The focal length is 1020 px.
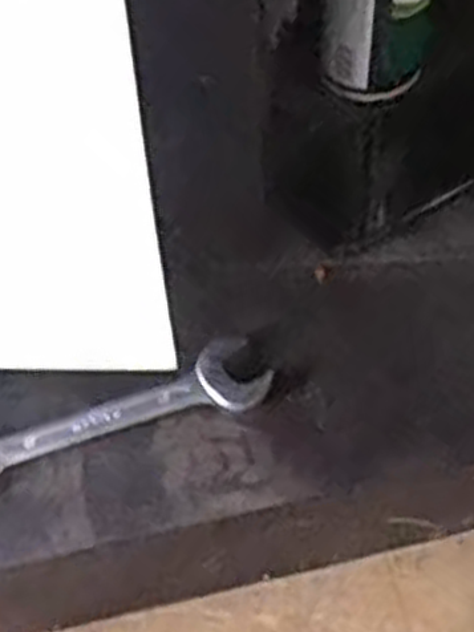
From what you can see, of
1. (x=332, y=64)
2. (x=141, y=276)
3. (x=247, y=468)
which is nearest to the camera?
(x=141, y=276)

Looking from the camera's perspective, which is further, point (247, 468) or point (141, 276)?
point (247, 468)

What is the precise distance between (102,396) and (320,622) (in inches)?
10.31

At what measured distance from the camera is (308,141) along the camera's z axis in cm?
63.8

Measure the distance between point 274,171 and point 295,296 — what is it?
87 millimetres

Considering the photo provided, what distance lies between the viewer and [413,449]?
0.739 m

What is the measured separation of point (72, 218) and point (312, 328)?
8.14 inches

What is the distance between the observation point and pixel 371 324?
686 mm

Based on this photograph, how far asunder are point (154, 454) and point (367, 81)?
0.296m

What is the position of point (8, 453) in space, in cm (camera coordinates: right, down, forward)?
(-17.0, 10.2, 73.8)

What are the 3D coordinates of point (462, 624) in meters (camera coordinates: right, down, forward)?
(0.182, 0.249, 0.810)

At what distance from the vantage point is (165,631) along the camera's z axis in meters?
0.810

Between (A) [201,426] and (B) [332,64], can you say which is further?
(A) [201,426]

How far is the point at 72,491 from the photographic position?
2.421 ft

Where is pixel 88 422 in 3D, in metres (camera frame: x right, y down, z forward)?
(-0.111, 0.080, 0.747)

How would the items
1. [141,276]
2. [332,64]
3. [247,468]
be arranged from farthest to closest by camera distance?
[247,468], [332,64], [141,276]

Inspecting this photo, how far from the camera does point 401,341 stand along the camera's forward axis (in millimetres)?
687

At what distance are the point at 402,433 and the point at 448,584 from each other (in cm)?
17.8

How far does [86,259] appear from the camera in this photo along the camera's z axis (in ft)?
1.863

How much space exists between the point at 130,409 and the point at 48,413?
62 millimetres

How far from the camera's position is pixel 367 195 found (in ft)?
2.165

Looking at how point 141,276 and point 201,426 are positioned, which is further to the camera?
point 201,426

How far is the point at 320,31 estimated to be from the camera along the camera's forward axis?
0.608 metres
